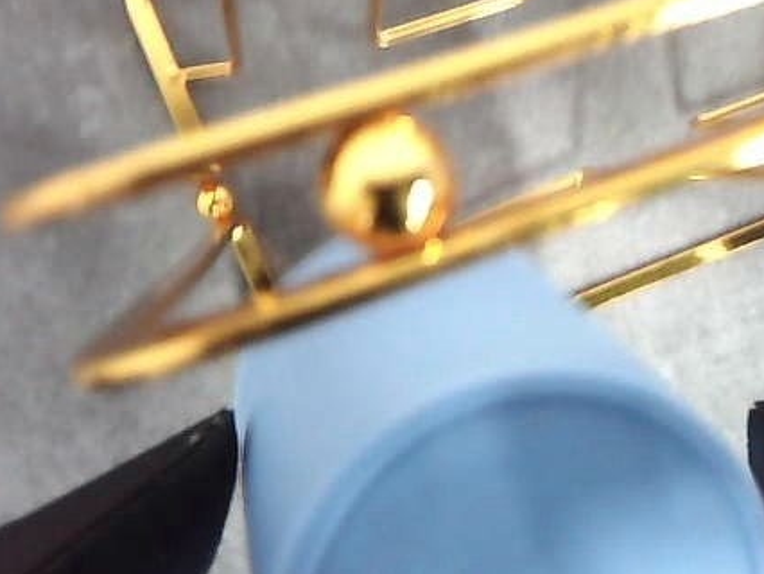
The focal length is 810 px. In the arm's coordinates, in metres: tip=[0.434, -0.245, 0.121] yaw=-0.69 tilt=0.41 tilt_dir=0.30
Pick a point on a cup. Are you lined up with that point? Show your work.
Cup: at (501, 537)
Where the gripper would land: (495, 432)
Error right in the image ≈ -0.007 m
Error up in the image ≈ -0.004 m
Image right, in the arm's axes = (cos(yaw), sin(yaw)) = (cos(-0.69), sin(-0.69)) = (0.771, -0.637)
Image up, in the arm's axes = (-sin(yaw), cos(yaw)) = (0.637, 0.771)
Move = error right × image right + error up × image up = -0.007 × (0.771, -0.637) + (-0.004) × (0.637, 0.771) = (-0.008, 0.001) m
New position = tip + move = (0.434, -0.245) + (-0.008, 0.001) = (0.426, -0.244) m
Distance to move = √((-0.008)² + 0.001²) = 0.008 m
Lined up (within 0.02 m)? 0.008 < 0.02, so yes
